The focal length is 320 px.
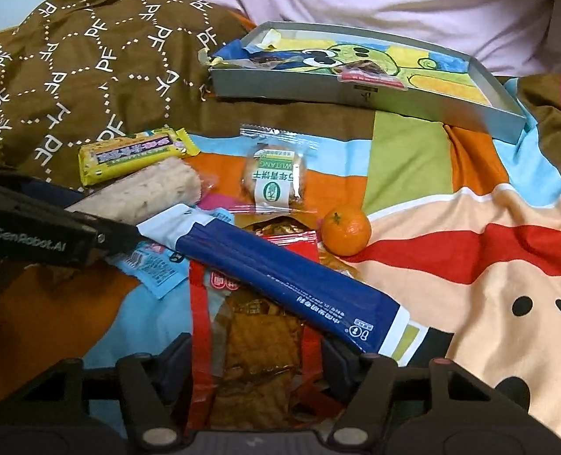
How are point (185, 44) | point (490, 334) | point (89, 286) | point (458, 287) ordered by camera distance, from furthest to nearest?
point (185, 44), point (458, 287), point (89, 286), point (490, 334)

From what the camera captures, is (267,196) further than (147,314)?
Yes

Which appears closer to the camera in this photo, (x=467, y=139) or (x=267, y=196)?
(x=267, y=196)

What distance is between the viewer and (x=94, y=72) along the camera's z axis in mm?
310

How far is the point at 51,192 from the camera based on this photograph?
18.2 centimetres

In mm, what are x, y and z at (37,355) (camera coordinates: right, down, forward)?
(-124, 63, 123)

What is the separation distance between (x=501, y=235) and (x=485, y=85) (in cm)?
29.0

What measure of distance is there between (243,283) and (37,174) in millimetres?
227

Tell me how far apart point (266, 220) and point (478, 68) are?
0.43 metres

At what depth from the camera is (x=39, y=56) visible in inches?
11.69

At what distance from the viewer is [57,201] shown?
186mm

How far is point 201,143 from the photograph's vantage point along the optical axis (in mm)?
297

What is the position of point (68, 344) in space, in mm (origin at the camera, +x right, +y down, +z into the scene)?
(-111, 59, 136)

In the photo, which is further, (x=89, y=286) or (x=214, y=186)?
(x=214, y=186)

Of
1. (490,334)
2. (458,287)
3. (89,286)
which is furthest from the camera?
(458,287)

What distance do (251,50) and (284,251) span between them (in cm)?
35.4

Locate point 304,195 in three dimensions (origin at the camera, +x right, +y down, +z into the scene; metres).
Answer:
(0.018, -0.025, 0.248)

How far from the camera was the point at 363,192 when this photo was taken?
256mm

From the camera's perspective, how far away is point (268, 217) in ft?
0.76

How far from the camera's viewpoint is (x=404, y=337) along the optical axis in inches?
6.24

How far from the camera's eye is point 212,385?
12.1 cm

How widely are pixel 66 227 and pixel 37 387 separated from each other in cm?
7.8

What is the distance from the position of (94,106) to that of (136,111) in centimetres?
4.5
